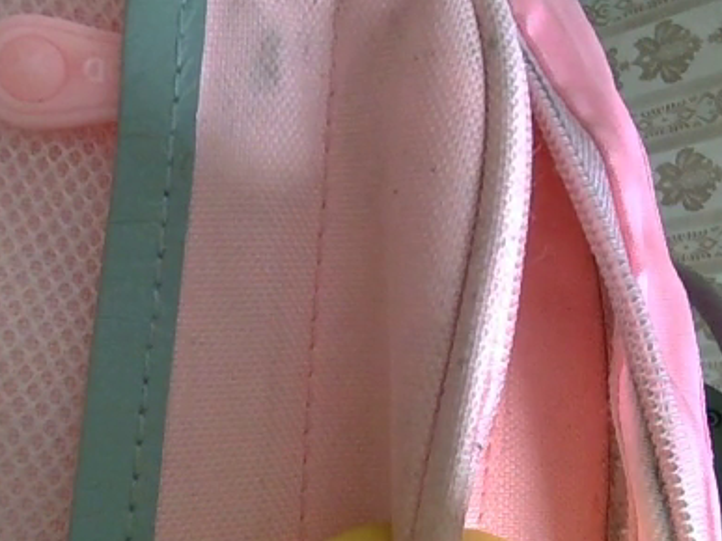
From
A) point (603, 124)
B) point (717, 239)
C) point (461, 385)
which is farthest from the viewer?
point (717, 239)

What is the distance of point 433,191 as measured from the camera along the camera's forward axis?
0.270 feet

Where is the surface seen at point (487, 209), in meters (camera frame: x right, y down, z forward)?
(0.014, -0.007, 0.081)

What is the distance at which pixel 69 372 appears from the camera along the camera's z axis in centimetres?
9.2

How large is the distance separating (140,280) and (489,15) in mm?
53

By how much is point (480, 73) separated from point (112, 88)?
4.4 cm

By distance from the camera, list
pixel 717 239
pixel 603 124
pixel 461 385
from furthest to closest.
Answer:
1. pixel 717 239
2. pixel 603 124
3. pixel 461 385

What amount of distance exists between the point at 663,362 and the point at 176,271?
0.207ft

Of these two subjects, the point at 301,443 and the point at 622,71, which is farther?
the point at 622,71

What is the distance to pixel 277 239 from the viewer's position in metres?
0.095

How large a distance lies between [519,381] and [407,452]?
0.098 feet

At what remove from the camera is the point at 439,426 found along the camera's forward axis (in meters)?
0.075

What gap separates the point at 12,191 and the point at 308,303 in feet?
0.124

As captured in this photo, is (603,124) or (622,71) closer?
(603,124)

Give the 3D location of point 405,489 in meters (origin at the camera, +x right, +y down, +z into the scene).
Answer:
(0.005, 0.024, 0.078)

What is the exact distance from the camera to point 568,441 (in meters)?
0.104

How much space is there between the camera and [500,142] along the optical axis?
83mm

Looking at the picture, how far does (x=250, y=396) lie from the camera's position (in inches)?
3.64

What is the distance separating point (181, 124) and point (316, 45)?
0.069 feet

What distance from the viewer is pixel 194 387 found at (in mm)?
91

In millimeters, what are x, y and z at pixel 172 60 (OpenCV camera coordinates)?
(-23, -25, 90)

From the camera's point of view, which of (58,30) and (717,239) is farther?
(717,239)

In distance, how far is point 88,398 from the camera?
9.0 centimetres
